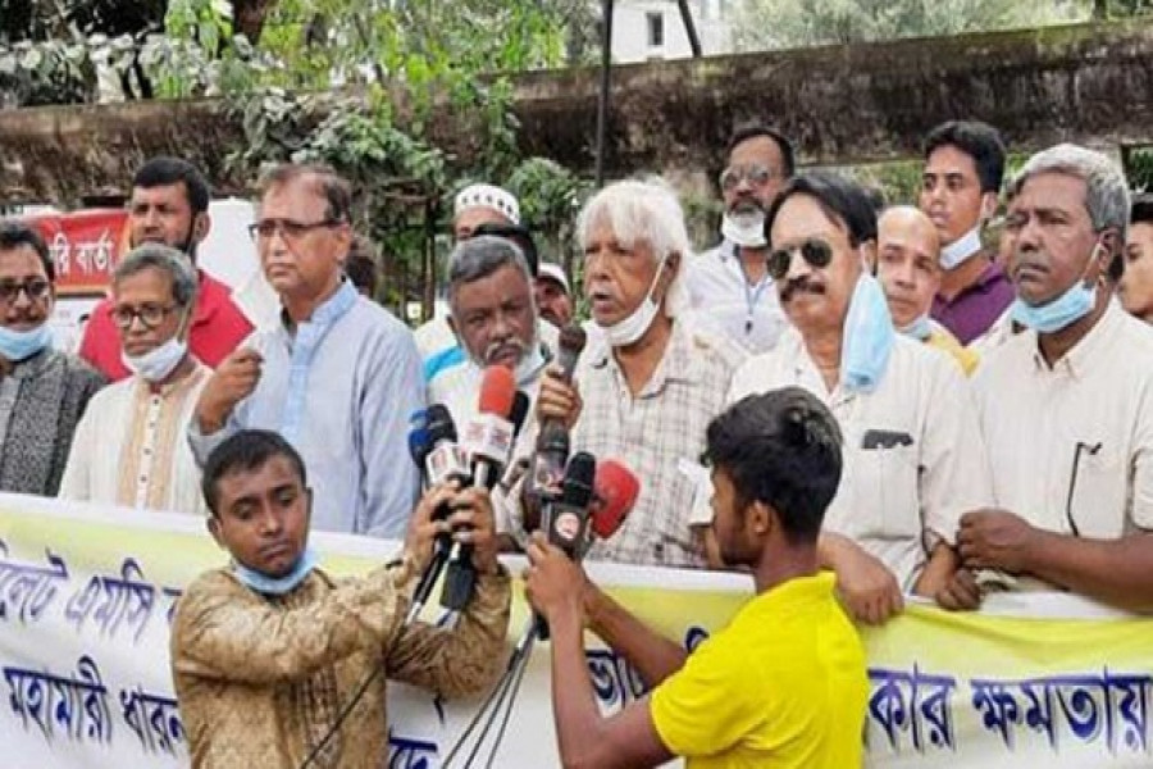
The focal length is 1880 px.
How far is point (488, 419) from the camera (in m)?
3.527
